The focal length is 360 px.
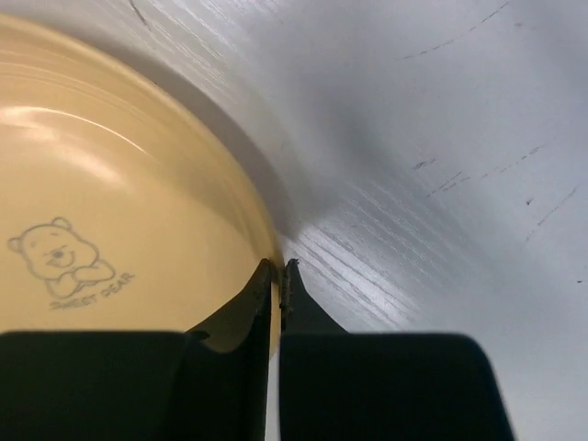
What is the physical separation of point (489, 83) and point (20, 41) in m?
0.160

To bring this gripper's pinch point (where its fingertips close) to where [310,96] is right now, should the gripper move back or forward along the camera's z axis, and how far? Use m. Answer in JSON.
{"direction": "back", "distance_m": 0.022}

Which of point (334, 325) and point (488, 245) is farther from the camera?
point (488, 245)

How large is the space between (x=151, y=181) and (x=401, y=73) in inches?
3.99

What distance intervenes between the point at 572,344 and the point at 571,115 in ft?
0.409

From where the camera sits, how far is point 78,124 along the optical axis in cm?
13.3

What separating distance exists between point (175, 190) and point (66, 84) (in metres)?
0.052

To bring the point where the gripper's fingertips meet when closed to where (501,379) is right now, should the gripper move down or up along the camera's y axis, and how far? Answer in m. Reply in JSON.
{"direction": "down", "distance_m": 0.070}

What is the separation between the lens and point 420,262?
16.2 centimetres

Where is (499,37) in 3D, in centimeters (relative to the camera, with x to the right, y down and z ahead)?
(6.8, -6.2, 11.8)

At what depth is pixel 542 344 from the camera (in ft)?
0.610

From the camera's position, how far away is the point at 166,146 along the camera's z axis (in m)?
0.136

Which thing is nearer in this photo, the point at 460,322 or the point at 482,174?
the point at 482,174

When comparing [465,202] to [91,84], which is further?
[465,202]

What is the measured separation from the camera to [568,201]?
0.146m

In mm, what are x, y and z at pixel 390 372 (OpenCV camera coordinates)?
(8, 13, 32)

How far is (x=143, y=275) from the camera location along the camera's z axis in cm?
16.0

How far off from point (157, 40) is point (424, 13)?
0.088m

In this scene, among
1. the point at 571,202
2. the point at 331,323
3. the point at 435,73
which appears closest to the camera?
the point at 331,323

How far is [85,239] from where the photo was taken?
0.151 meters

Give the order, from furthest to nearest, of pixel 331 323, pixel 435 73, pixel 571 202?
pixel 571 202 → pixel 435 73 → pixel 331 323

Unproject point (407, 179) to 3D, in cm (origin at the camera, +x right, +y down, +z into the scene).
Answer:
(4.5, -1.8, 14.3)

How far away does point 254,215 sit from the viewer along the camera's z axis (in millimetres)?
149

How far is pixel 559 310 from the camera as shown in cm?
17.4

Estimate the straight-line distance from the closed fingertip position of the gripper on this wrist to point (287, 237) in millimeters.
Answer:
13

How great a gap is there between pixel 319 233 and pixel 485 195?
0.069m

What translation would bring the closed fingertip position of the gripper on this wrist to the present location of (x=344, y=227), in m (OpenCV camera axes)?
(0.027, -0.015, 0.004)
